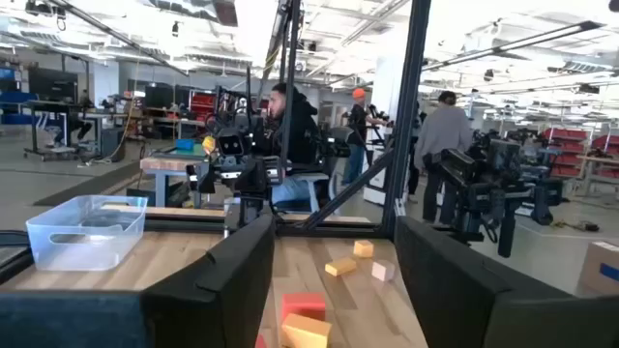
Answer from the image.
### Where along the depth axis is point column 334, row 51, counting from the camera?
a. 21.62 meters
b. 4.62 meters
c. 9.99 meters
b

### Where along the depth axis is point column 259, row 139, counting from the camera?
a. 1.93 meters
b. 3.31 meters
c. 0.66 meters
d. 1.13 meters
c

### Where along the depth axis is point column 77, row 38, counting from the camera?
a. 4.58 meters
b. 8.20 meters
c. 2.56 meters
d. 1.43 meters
a

